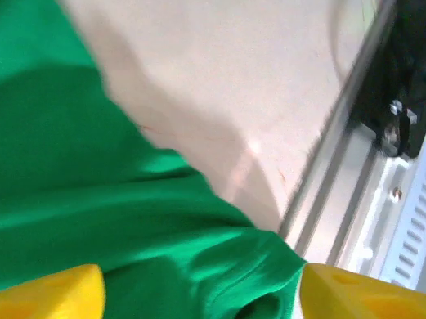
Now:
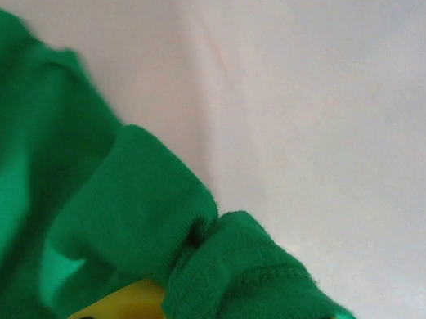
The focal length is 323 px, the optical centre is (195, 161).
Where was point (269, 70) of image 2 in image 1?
out of view
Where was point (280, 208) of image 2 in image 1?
[173, 21]
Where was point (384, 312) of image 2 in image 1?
[262, 97]
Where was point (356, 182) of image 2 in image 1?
[235, 3]
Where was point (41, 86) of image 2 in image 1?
out of view
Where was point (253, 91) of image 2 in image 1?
out of view
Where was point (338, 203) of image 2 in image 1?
[221, 18]
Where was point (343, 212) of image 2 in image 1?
[226, 25]
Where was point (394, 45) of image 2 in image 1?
out of view
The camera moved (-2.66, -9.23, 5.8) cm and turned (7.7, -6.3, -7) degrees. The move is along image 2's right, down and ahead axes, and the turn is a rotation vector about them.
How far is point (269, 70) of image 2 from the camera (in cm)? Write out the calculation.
In image 1: out of view, so can't triangulate
Estimated depth ≈ 19.2 cm
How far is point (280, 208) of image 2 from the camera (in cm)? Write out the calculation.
In image 1: (173, 21)
Lens distortion: small
Without the rotation = (173, 21) rotated by (-7.7, 6.3, 7) degrees = (223, 70)
Disparity in y = 70 - 208 = -138 px
Pixels from centre = 70 - 161 = -91 px
Depth = (focal length × move down - pixels from centre × move ahead) / disparity = (323 × (-9.23) - (-91) × 5.8) / (-138) = (-2981.29 - (-527.8)) / (-138) = -2453.49 / (-138) = 17.8 cm
